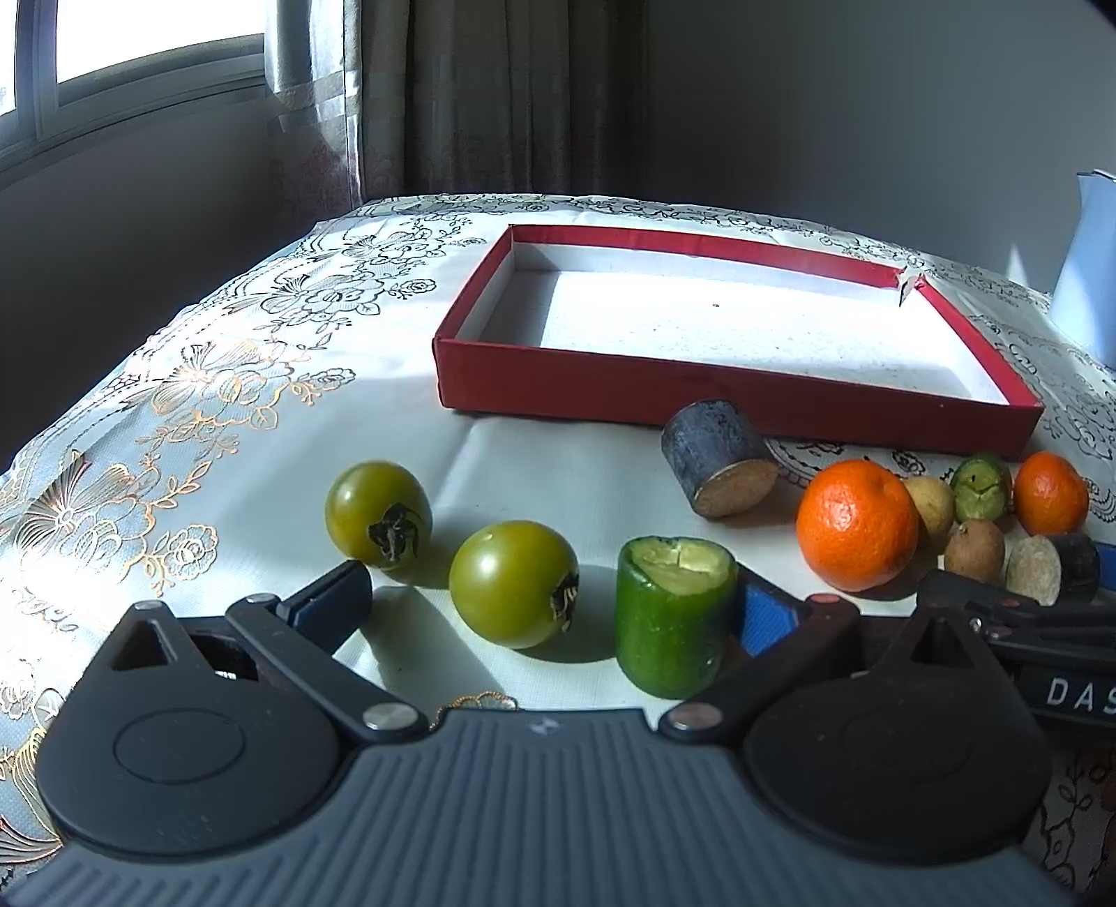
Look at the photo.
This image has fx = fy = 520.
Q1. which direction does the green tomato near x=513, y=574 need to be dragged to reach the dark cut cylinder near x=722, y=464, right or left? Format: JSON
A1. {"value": "right"}

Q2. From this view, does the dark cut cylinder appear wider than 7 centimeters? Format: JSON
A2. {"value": false}

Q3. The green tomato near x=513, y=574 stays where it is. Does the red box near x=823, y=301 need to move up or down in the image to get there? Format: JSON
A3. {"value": "down"}

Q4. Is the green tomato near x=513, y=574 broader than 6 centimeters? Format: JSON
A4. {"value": false}

